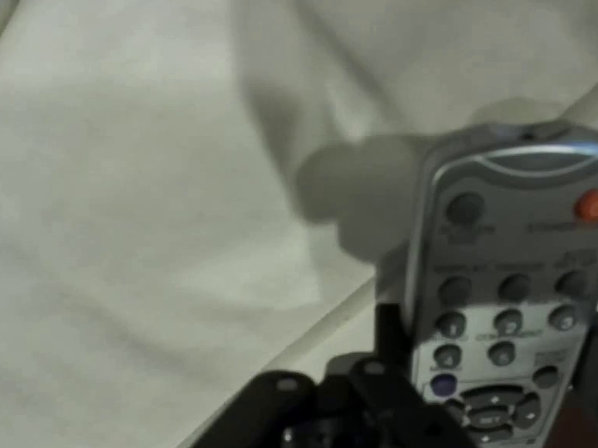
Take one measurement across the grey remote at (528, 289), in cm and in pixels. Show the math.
Real span ≈ 5.1 cm
Edges: (408, 254), (596, 309)
Span in pixels = √((596 − 408)² + (309 − 254)²) = 196 px
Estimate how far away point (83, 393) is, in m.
0.21
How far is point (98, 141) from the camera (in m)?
0.18
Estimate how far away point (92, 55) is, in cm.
17.0
